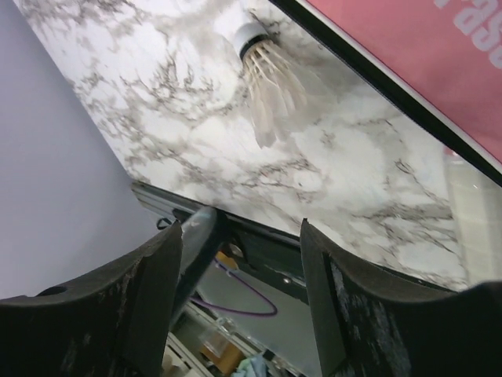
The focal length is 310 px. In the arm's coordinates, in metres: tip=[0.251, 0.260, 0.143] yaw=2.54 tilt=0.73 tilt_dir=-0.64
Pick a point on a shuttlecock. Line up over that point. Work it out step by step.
Shuttlecock: pixel (262, 75)
Going straight down, the gripper lands at: (366, 113)
Offset right in the image ≈ -0.064 m
Offset up in the image ≈ 0.022 m
Image right, in the arm's axes = (cos(yaw), sin(yaw)) = (cos(2.54), sin(2.54)) = (-0.824, 0.566)
Image up, in the arm's axes = (-sin(yaw), cos(yaw)) = (-0.566, -0.824)
Move = offset right * image right + offset up * image up = -0.064 * (-0.824, 0.566) + 0.022 * (-0.566, -0.824) = (0.040, -0.054) m
Goal = tip + move = (0.251, 0.260) + (0.040, -0.054) = (0.291, 0.206) m
Distance to move = sqrt(0.040^2 + (-0.054)^2) = 0.067 m
Lined up before moving (within 0.02 m)? 0.067 >= 0.02, so no
